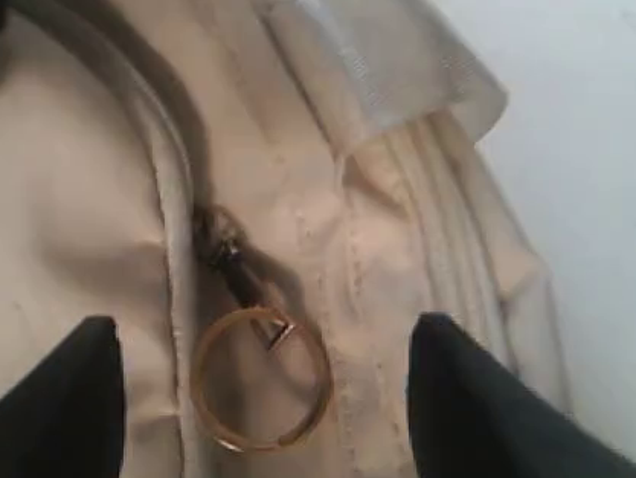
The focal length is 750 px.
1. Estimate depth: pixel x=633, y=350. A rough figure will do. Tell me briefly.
Approximately 25 centimetres.
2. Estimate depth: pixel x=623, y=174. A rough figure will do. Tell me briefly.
Approximately 27 centimetres.
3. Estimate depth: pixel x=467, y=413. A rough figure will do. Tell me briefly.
Approximately 9 centimetres.
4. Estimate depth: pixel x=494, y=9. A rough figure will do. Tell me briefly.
Approximately 30 centimetres.
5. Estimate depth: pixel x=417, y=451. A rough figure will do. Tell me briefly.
Approximately 12 centimetres.
